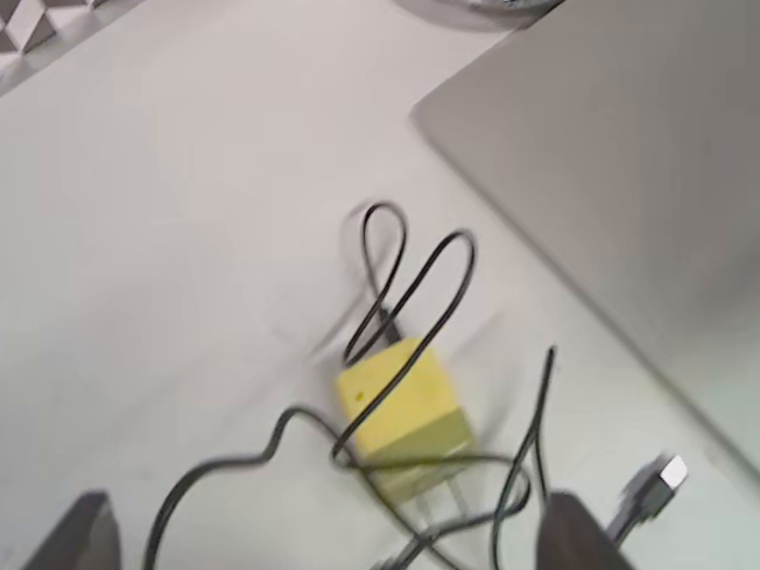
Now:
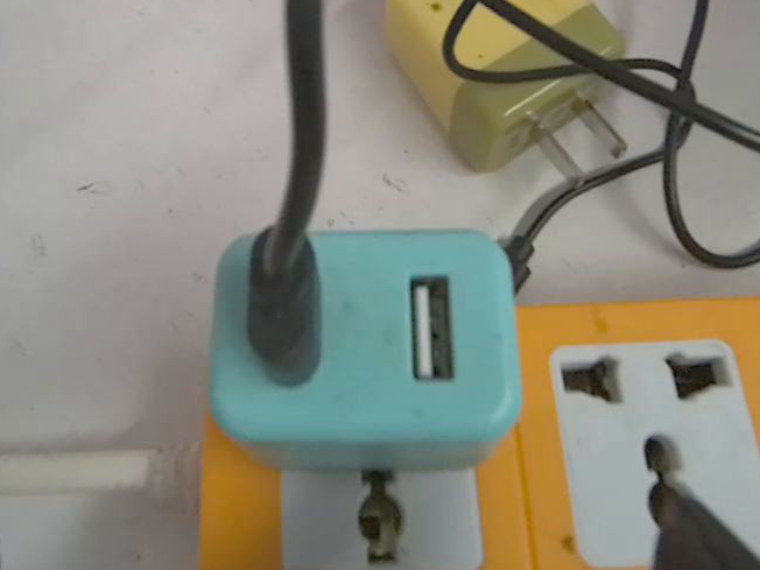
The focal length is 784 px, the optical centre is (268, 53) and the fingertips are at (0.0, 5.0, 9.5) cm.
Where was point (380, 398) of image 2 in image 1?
out of view
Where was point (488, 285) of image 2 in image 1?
out of view
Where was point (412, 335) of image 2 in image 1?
out of view
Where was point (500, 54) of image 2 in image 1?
[377, 447]
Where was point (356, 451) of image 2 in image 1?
out of view
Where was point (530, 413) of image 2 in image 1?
out of view
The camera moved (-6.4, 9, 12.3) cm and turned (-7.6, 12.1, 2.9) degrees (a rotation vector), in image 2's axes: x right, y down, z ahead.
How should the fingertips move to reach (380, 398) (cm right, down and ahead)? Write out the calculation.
Same point in image 1: out of view, so can't triangulate
Depth by eye ≈ 10.9 cm
Right of the camera ≈ 1.5 cm
Down from the camera ≈ 4.5 cm
Offset = (right, down, depth) − fingertips = (1.5, 4.5, 10.9) − (0.0, 5.0, 9.5) = (1.5, -0.5, 1.4) cm
Is that point where the fingertips would close? maybe
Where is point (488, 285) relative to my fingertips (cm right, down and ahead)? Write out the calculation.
Same point in image 1: out of view, so can't triangulate
Depth by eye ≈ 11.5 cm
Right of the camera ≈ 3.2 cm
Down from the camera ≈ 3.2 cm
Offset = (right, down, depth) − fingertips = (3.2, 3.2, 11.5) − (0.0, 5.0, 9.5) = (3.2, -1.8, 2.0) cm
Is that point where the fingertips would close? no
